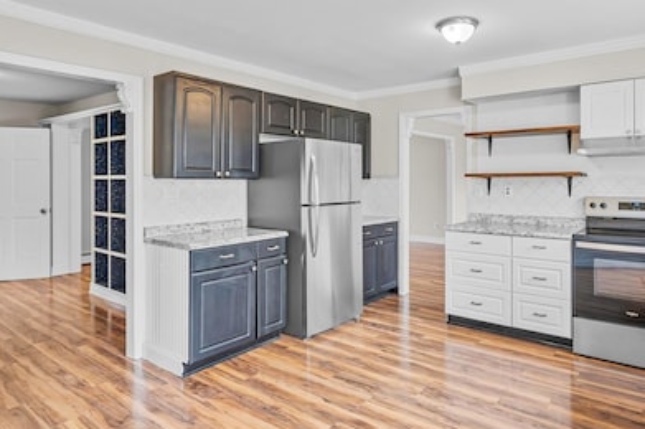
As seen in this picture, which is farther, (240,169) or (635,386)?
(240,169)

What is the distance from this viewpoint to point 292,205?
3.98 metres

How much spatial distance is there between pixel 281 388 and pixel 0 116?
608cm

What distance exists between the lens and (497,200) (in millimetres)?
4380

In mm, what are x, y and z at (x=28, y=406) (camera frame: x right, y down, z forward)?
(-1694, 1113, 3049)

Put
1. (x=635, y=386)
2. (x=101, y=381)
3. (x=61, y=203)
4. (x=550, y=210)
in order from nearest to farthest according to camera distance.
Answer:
(x=635, y=386) < (x=101, y=381) < (x=550, y=210) < (x=61, y=203)

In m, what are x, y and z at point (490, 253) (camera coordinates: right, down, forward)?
(1.47, 0.33, 3.82)

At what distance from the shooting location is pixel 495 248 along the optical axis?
3.78m

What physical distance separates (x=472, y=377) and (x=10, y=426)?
2.69 meters

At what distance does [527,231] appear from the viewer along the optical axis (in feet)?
12.3

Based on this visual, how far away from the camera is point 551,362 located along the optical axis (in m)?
3.23

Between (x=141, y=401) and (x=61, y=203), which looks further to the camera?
(x=61, y=203)

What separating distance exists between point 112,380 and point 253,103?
7.77ft

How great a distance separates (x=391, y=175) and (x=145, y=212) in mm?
2700

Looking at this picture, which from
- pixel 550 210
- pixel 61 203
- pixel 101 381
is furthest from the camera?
pixel 61 203

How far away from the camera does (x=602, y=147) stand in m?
3.46

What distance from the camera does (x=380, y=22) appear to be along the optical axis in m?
3.12

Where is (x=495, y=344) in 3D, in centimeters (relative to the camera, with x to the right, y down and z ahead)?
(142, 104, 363)

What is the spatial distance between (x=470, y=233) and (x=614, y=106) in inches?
61.3

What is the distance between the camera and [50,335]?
14.3 ft

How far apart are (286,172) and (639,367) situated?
10.1 ft

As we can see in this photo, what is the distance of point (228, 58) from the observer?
421 cm

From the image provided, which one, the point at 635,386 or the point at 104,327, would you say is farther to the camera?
the point at 104,327
